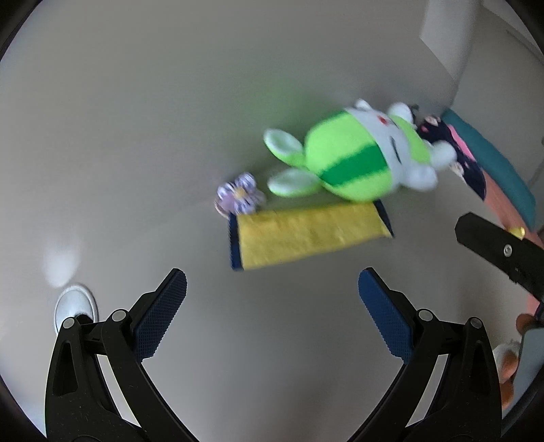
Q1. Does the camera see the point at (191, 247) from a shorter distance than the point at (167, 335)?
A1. No

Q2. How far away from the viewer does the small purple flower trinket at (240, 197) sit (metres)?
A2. Depth: 0.183 m.

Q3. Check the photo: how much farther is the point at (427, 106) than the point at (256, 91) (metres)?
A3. 0.348 m behind.

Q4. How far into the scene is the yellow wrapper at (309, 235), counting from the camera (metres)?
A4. Around 0.168 m.

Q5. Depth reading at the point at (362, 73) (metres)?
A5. 0.202 m.

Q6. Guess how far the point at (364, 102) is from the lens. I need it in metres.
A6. Estimated at 0.225 m.

